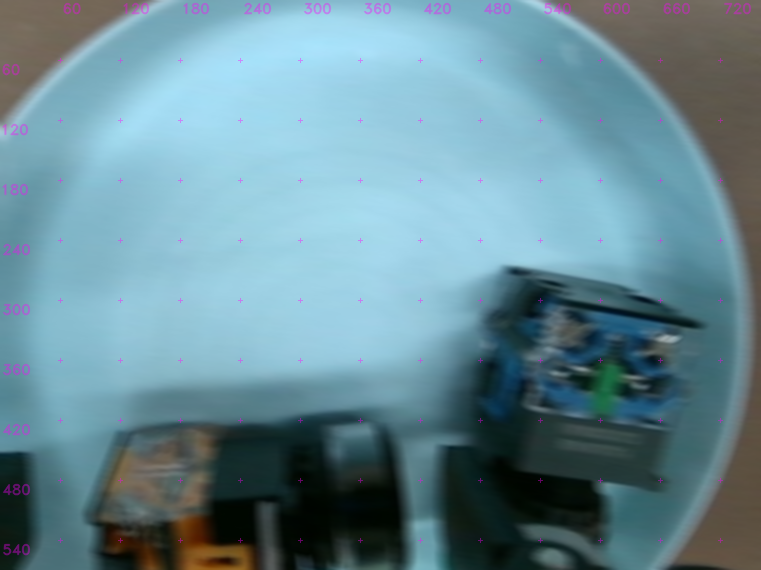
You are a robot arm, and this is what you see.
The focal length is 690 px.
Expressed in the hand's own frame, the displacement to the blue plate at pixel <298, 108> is 1.4 cm to the right, 8.4 cm up and 0.4 cm forward.
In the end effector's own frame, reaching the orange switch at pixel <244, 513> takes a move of 0.2 cm to the right, 0.1 cm down and 2.2 cm back.
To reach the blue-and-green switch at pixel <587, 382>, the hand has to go right.
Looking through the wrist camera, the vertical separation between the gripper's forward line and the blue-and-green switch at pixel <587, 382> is 2.5 cm up.
